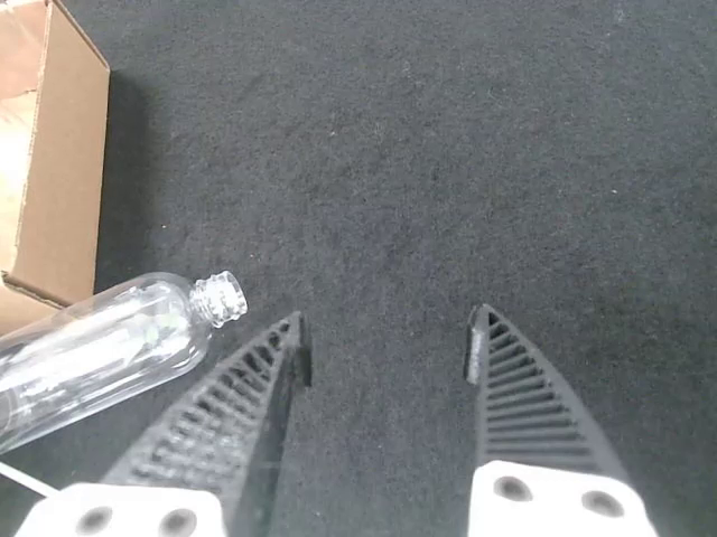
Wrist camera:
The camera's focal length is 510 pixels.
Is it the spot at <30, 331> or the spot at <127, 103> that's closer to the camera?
The spot at <30, 331>.

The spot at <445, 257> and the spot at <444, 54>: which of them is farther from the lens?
The spot at <444, 54>.

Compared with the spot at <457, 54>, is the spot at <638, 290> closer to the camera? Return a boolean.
True

